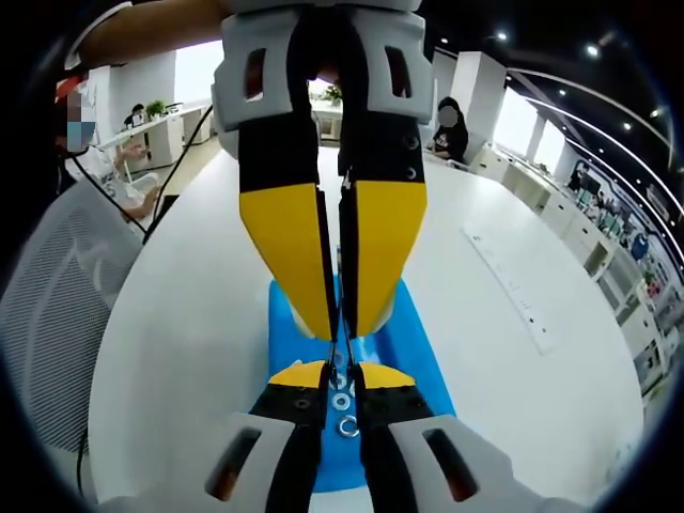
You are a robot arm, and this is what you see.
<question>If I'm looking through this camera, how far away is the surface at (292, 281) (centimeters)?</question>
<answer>That's 6.2 centimeters.</answer>
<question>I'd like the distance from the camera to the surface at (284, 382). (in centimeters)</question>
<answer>Maybe 8.0 centimeters.</answer>
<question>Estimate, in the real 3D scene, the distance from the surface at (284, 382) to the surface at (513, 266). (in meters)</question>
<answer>Roughly 0.452 meters in a straight line.</answer>
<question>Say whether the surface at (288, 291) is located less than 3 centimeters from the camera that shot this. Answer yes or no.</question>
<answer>no</answer>
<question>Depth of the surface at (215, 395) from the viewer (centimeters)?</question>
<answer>I'd estimate 14.6 centimeters.</answer>
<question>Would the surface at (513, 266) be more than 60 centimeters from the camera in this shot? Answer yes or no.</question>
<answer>no</answer>
